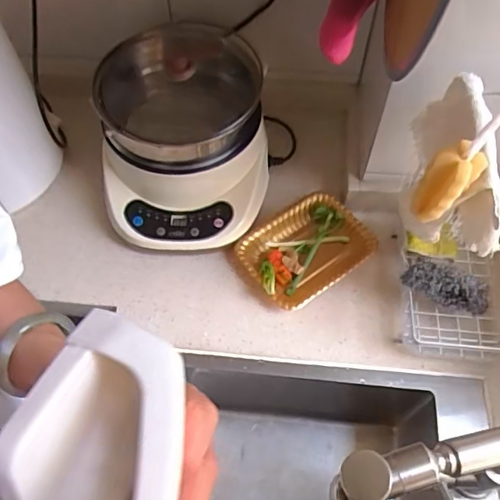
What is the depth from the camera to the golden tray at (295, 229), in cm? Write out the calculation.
Edge pixels: (254, 281), (351, 212)
Real span across the line of sight ≈ 18.0 cm
Apparent span = √((351 − 254)² + (281 − 212)²) = 119 px
Focal length ≈ 500 px
Distance from the camera = focal length × real span / apparent span = 500 × 18.0 / 119 = 75.6 cm
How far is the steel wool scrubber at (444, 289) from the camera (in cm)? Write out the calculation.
Edge pixels: (408, 263), (488, 307)
Real span across the line of sight ≈ 12.2 cm
Apparent span = √((488 − 408)² + (307 − 263)²) = 91 px
Distance from the camera = focal length × real span / apparent span = 500 × 12.2 / 91 = 67.0 cm
